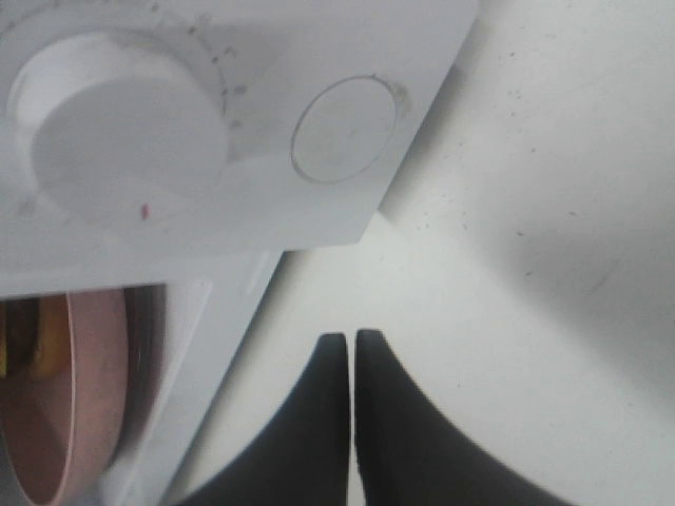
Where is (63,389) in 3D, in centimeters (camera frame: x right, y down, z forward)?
(-18.8, 10.8, 36.5)

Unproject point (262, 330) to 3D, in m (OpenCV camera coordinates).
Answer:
(-0.040, 0.053, 0.283)

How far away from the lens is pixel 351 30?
0.130 metres

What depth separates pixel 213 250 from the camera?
0.505 ft

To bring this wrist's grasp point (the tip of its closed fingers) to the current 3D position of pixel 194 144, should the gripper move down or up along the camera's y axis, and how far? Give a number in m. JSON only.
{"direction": "up", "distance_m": 0.057}

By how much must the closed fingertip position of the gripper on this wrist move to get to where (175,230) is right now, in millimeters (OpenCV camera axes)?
(-48, -40, 25)

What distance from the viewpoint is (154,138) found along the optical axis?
0.101m

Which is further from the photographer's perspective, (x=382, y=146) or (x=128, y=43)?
(x=382, y=146)

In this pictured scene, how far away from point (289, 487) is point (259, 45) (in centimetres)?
9.2

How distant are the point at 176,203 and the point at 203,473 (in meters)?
0.290

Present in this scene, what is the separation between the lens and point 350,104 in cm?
14.4

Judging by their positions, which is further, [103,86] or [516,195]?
[516,195]

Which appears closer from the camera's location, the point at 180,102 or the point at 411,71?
the point at 180,102

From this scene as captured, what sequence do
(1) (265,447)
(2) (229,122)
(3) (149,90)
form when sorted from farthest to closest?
(2) (229,122)
(3) (149,90)
(1) (265,447)

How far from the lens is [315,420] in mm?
82

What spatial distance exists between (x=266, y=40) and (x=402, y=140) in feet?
0.198

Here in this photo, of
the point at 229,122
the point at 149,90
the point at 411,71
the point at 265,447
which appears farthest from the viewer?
the point at 411,71

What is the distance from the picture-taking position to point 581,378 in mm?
149

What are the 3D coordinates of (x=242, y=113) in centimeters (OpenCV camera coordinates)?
(-2.3, -2.9, 12.7)

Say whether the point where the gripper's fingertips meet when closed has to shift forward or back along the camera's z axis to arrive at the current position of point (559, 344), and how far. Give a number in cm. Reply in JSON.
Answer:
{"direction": "forward", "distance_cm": 3.8}

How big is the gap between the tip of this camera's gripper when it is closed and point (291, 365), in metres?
0.150

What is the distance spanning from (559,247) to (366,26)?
0.270 feet

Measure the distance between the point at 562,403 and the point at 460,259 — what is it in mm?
53

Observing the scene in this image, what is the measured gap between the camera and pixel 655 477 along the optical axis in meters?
0.135

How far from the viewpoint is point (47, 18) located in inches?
3.71

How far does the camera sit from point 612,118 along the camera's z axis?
140mm

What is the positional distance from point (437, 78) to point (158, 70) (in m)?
0.087
